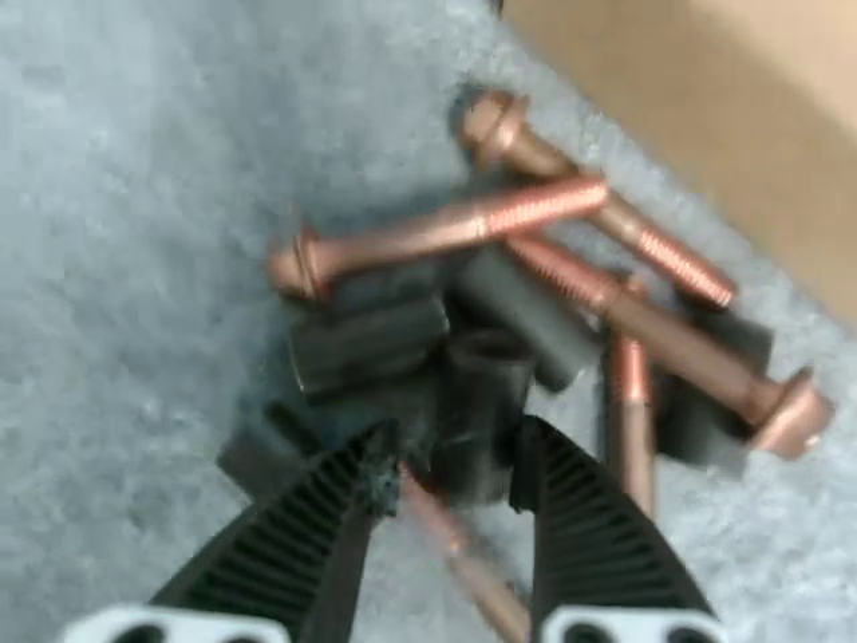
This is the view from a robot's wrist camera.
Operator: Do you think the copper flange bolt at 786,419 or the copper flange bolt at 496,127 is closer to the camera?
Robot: The copper flange bolt at 786,419
